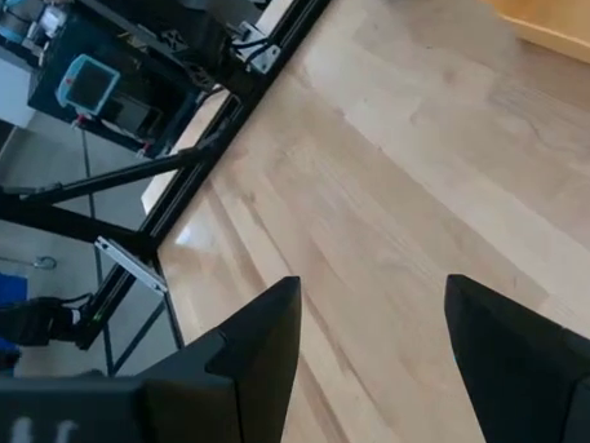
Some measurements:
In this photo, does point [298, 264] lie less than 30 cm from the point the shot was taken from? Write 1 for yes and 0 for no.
0
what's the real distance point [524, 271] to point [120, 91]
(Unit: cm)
I get 277.5 cm.
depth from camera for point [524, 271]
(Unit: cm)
It's about 34.1 cm away.
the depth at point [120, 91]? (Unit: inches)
It's 104.7 in away.
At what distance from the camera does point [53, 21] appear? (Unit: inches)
Approximately 92.4 in.
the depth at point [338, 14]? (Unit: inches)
Estimated at 25.6 in.
